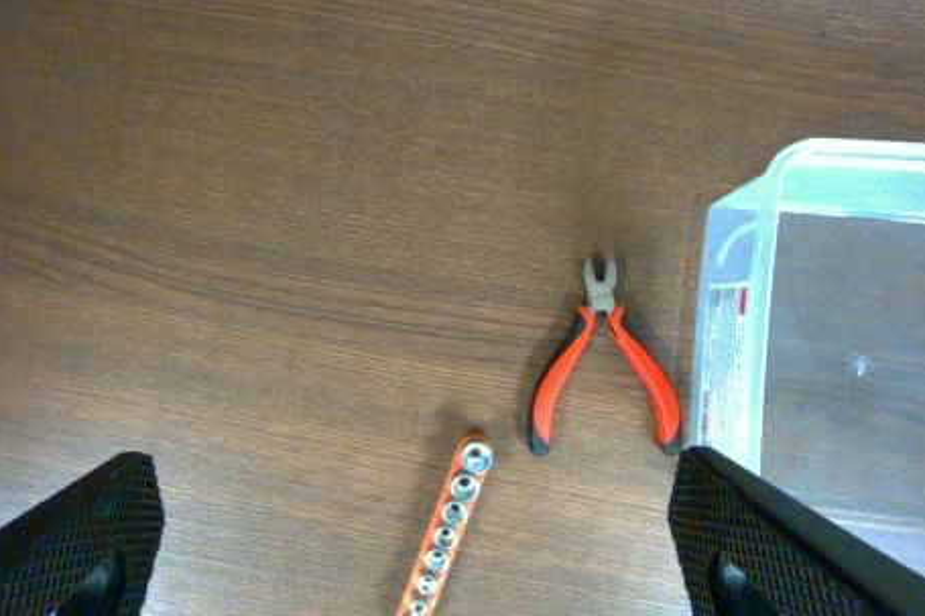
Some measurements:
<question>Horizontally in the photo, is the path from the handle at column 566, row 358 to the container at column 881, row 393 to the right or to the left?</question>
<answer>right</answer>
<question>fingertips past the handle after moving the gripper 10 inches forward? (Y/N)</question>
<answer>Y</answer>
